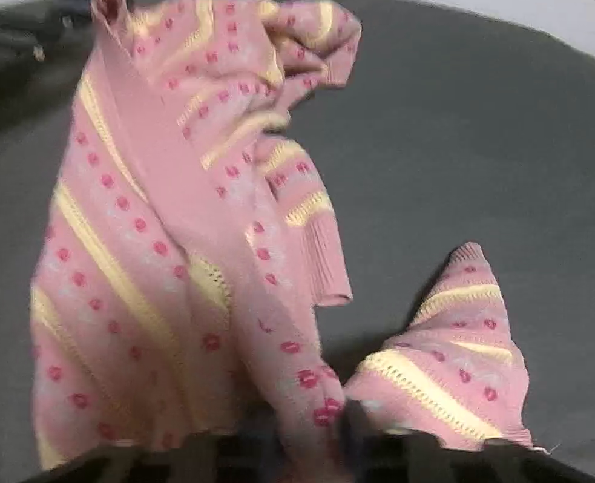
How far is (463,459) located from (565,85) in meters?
0.585

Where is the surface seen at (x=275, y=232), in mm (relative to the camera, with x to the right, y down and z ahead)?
(-11, -5, 238)

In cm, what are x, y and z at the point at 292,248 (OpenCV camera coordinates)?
(-0.3, 0.4, 25.0)

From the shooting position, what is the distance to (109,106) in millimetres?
205

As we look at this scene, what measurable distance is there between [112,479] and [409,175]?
29.6cm

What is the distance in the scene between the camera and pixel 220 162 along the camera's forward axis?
0.845ft

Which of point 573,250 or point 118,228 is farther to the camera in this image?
point 573,250

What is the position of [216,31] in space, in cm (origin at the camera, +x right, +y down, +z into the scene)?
(-6.0, -15.9, 30.9)

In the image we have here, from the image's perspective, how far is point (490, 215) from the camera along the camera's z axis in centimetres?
31.4

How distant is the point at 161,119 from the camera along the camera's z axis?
0.209m

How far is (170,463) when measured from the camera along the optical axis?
0.077m

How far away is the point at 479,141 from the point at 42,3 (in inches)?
20.80

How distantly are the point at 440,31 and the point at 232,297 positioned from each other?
0.488 meters

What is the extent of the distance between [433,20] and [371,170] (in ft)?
1.098

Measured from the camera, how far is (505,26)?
0.574 m

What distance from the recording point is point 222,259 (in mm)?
165

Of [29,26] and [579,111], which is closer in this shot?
[29,26]

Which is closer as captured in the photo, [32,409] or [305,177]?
[32,409]

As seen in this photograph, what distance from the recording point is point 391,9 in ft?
1.698

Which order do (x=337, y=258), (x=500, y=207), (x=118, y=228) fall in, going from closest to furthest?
(x=118, y=228)
(x=337, y=258)
(x=500, y=207)

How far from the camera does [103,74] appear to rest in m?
0.210

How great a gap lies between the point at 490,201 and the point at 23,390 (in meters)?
0.336

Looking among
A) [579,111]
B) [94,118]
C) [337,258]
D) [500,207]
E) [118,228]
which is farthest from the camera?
[579,111]
